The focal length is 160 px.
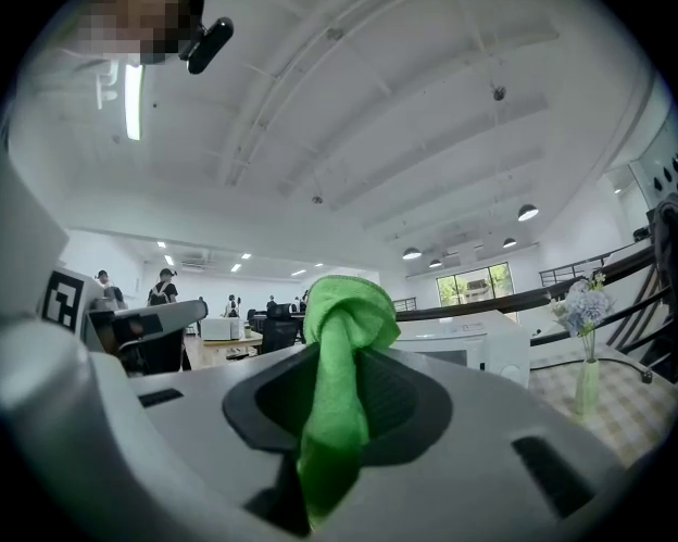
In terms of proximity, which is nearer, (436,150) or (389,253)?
(436,150)

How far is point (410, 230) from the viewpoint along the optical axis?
4.78m

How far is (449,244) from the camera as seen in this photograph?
5.16 metres

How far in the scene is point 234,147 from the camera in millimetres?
1822

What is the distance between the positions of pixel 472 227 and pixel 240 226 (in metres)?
6.28

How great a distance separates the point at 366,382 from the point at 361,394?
0.01 m

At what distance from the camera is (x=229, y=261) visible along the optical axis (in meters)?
4.56

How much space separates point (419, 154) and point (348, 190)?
5.538 feet

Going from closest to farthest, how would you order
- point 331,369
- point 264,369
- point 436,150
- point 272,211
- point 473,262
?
point 264,369, point 331,369, point 436,150, point 272,211, point 473,262

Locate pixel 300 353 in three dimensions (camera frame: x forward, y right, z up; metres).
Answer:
(0.087, -0.022, -0.048)

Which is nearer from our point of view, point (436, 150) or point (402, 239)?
point (436, 150)

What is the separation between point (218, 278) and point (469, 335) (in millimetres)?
6002

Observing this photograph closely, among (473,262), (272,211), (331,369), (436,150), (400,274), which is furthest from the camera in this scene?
(400,274)

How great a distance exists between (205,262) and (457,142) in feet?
23.40

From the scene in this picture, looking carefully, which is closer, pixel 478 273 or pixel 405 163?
pixel 405 163

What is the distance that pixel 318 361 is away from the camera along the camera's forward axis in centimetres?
9.6

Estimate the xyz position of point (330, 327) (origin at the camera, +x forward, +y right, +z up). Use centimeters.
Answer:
(10.2, -0.5, -3.6)

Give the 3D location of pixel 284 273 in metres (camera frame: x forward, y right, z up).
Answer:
(5.111, -1.769, -0.077)

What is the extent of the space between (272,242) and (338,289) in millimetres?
3527

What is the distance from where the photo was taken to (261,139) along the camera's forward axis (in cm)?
181.6

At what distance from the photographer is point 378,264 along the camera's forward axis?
5361mm

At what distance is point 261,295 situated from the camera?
5.13m

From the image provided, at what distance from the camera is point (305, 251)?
151.22 inches
